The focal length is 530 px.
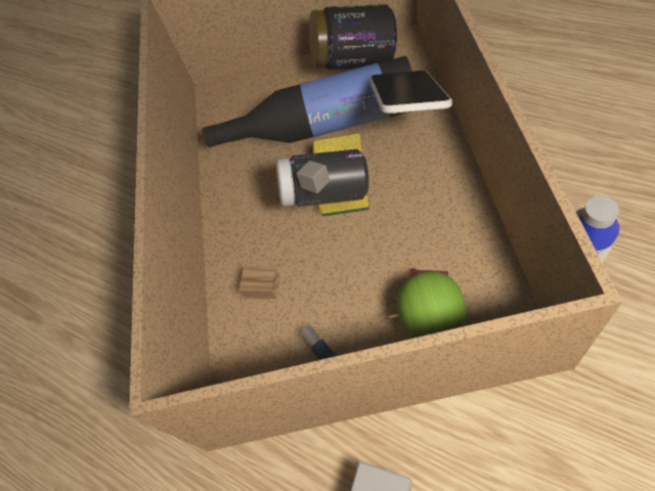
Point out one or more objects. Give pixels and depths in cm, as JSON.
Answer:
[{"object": "battery", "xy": [316, 343], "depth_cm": 59.0}, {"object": "block", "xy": [313, 177], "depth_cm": 55.8}, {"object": "bottle", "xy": [311, 107], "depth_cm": 71.1}, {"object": "jar", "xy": [340, 174], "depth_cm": 59.9}]

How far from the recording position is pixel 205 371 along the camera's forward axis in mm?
599

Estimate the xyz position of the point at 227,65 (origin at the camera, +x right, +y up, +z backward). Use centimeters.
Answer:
(-16.4, 29.5, -86.3)

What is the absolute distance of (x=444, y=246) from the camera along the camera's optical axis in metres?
0.643

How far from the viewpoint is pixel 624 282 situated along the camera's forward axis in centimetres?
58.3

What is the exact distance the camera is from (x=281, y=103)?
714mm

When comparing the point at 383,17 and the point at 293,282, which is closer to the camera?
the point at 293,282

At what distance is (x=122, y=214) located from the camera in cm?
76.9

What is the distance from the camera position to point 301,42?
0.849 meters

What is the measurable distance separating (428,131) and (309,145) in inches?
6.71

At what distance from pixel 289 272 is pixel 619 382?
1.256ft

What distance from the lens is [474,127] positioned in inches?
26.26

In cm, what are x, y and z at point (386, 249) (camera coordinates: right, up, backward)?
(7.3, -0.4, -65.6)

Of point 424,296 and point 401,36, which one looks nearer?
point 424,296

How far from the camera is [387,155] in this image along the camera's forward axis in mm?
730

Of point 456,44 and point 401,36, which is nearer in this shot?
point 456,44

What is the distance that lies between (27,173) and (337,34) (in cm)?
54.6

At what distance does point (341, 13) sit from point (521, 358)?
1.628ft
